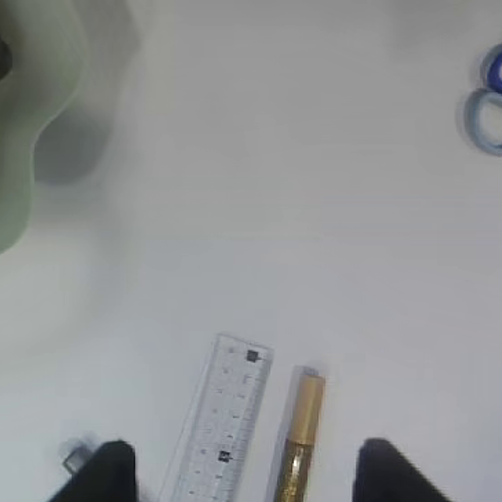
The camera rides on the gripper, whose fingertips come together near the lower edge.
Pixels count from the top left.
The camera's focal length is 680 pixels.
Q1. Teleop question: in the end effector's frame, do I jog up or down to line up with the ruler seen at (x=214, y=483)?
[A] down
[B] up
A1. [A]

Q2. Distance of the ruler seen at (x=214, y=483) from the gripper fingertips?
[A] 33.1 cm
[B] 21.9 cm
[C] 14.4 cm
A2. [B]

